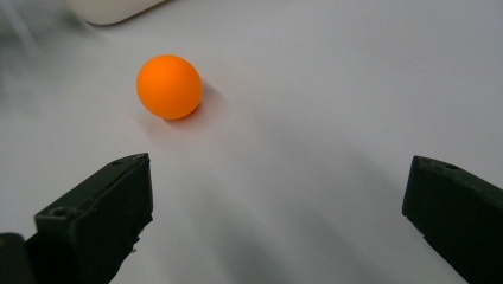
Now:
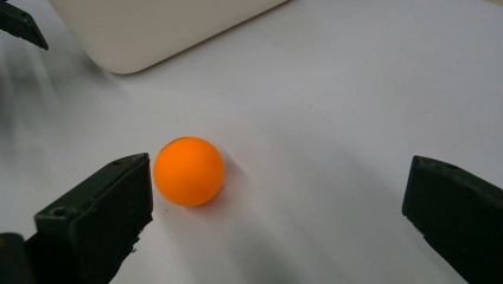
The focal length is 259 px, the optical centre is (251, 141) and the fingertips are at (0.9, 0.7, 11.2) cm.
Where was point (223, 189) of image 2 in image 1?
[203, 108]
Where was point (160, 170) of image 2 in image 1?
[142, 83]
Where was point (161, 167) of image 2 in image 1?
[143, 79]
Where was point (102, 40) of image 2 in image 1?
out of view
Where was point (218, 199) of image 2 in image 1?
[199, 116]
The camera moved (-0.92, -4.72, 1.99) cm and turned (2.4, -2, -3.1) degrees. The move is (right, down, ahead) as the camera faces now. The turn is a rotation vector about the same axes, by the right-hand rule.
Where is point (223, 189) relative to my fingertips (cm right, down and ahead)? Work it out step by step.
In image 1: (203, 108)
Lens distortion: small
Without the rotation = (203, 108) rotated by (-2.4, 2, 3.1) degrees = (214, 117)
Parallax in y = 117 − 189 = -72 px
Pixels from centre = 117 − 141 = -24 px
Depth = (focal length × move down − pixels from centre × move ahead) ÷ parallax = (259 × (-4.72) − (-24) × 1.99) ÷ (-72) = (-1222.48 − (-47.76)) ÷ (-72) = -1174.72 ÷ (-72) = 16.3 cm
Right of the camera = (x − centre x) × depth ÷ focal length = (223 − 251) × 16.3 ÷ 259 = -1.8 cm
Down from the camera = (y − centre y) × depth ÷ focal length = (189 − 141) × 16.3 ÷ 259 = 3.0 cm
Offset = (right, down, depth) − fingertips = (-1.8, 3.0, 16.3) − (0.9, 0.7, 11.2) = (-2.7, 2.3, 5.1) cm
Between the fingers? no
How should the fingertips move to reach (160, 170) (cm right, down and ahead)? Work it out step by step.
In image 1: (142, 83)
Lens distortion: small
Without the rotation = (142, 83) rotated by (-2.4, 2, 3.1) degrees = (156, 90)
Parallax in y = 90 − 170 = -80 px
Pixels from centre = 90 − 141 = -51 px
Depth = (focal length × move down − pixels from centre × move ahead) ÷ parallax = (259 × (-4.72) − (-51) × 1.99) ÷ (-80) = (-1222.48 − (-101.49)) ÷ (-80) = -1120.99 ÷ (-80) = 14.0 cm
Right of the camera = (x − centre x) × depth ÷ focal length = (160 − 251) × 14.0 ÷ 259 = -4.9 cm
Down from the camera = (y − centre y) × depth ÷ focal length = (170 − 141) × 14.0 ÷ 259 = 1.6 cm
Offset = (right, down, depth) − fingertips = (-4.9, 1.6, 14.0) − (0.9, 0.7, 11.2) = (-5.8, 0.9, 2.8) cm
Between the fingers? no
